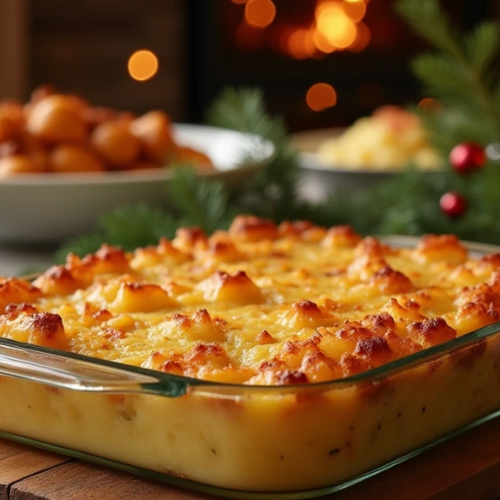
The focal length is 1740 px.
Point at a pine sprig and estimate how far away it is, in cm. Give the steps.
Position in the image: (268, 153)
Edge pixels: (236, 88), (286, 218)
Apparent span = √((286 − 236)² + (218 − 88)²) = 139 px
Real span ≈ 10.2 cm
Distance = focal length × real span / apparent span = 1740 × 10.2 / 139 = 127.7 cm
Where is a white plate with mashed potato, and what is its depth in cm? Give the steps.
Position in the image: (364, 151)
Edge pixels: (301, 167), (426, 137)
Apparent span = √((426 − 301)² + (167 − 137)²) = 129 px
Real span ≈ 10.7 cm
Distance = focal length × real span / apparent span = 1740 × 10.7 / 129 = 144.3 cm
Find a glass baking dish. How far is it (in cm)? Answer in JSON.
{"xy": [259, 415], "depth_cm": 77.3}
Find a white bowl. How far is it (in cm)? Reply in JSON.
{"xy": [46, 192], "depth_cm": 120.3}
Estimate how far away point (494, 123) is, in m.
1.279
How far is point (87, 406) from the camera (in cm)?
81.4
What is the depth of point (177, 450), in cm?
79.5
